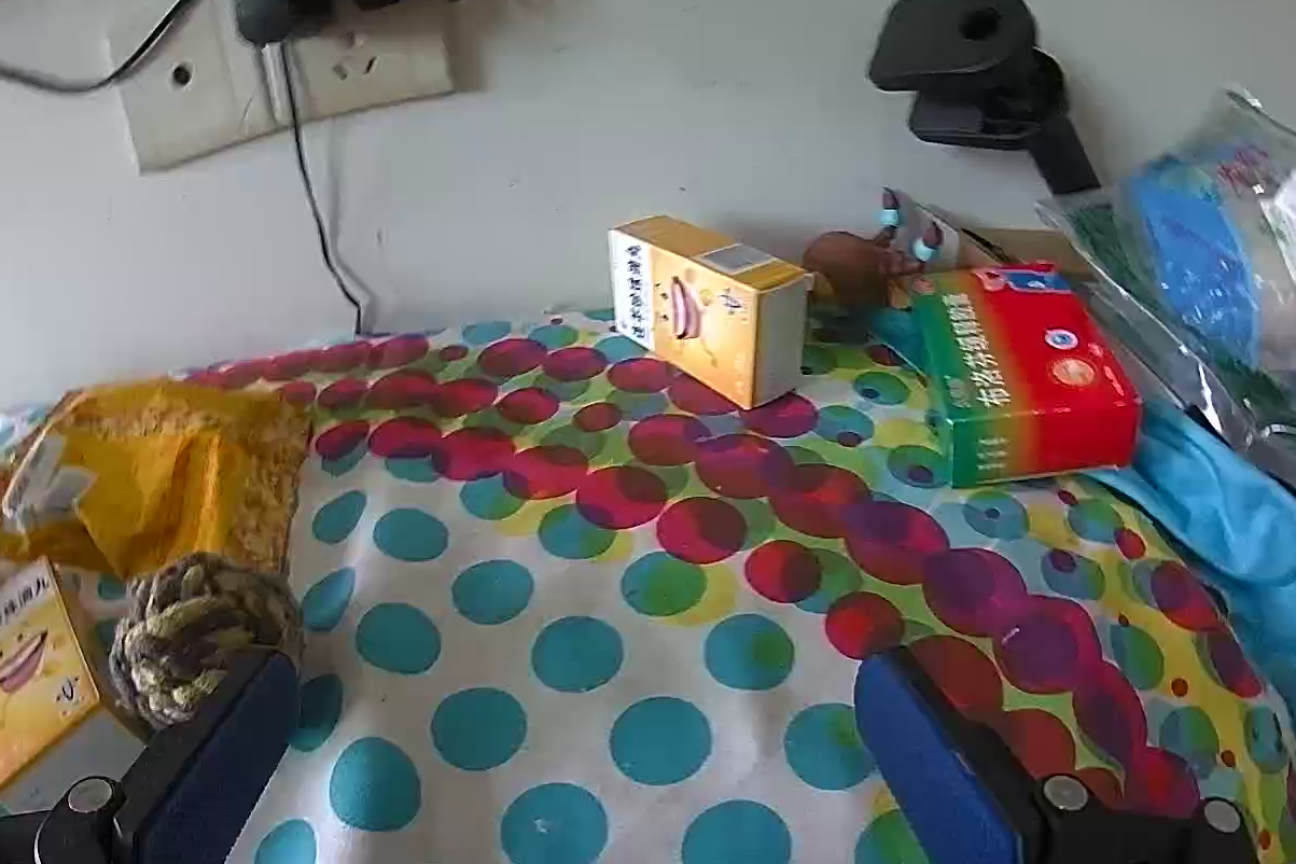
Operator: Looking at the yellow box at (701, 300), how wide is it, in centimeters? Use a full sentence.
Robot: The real-world width of the yellow box at (701, 300) is close to 5.6 cm.
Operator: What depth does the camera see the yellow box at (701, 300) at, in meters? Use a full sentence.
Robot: The camera is separated from the yellow box at (701, 300) by 0.241 m.
